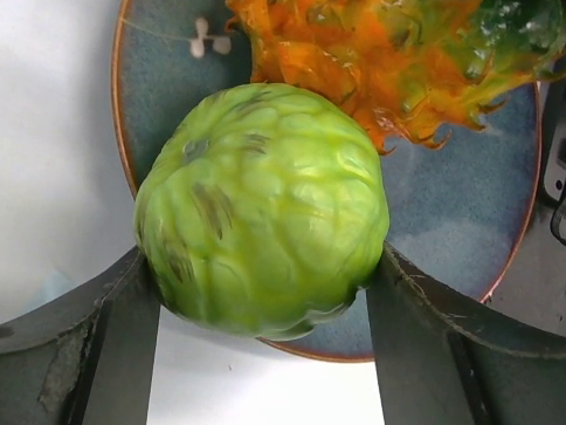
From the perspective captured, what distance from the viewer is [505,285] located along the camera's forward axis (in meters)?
0.268

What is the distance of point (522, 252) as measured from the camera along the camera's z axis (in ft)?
0.896

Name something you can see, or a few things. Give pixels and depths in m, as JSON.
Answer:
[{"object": "orange pineapple", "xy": [361, 15], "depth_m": 0.121}, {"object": "fruit", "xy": [261, 207], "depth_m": 0.108}]

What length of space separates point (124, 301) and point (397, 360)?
64mm

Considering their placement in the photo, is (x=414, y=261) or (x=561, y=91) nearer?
(x=414, y=261)

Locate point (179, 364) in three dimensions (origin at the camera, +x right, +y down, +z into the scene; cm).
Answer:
(-4.2, 6.2, 18.7)

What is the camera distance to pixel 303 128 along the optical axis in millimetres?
116

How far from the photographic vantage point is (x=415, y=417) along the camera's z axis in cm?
9.7

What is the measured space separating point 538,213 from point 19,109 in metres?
0.277

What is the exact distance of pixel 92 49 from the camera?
0.562ft

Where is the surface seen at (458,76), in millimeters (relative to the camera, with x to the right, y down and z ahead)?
(48, -37, 123)

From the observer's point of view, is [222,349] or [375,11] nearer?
[375,11]

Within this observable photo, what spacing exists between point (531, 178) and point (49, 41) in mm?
234

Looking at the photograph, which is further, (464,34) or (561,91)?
(561,91)

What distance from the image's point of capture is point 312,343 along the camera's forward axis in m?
0.182

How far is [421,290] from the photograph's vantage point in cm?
10.0

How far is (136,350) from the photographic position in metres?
0.106
